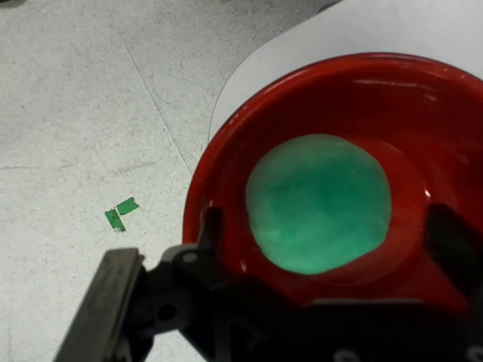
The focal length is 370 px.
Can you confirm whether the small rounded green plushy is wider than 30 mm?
yes
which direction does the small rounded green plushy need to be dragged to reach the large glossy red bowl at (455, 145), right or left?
right
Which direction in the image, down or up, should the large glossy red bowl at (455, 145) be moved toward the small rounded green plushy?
down
